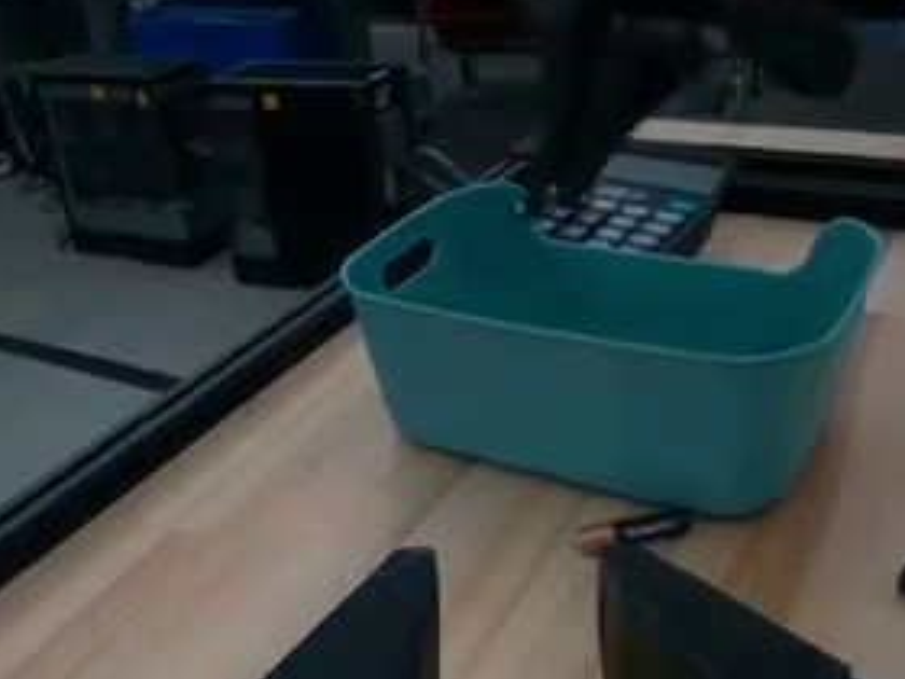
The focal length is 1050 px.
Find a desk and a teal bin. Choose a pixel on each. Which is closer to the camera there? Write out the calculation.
Desk: pixel (340, 518), depth ≈ 42.9 cm
Teal bin: pixel (612, 360), depth ≈ 37.4 cm
Compare the depths: 37.4 < 42.9
Closer: teal bin
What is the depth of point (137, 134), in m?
2.76
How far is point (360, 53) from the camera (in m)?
3.26
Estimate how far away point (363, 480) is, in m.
0.45
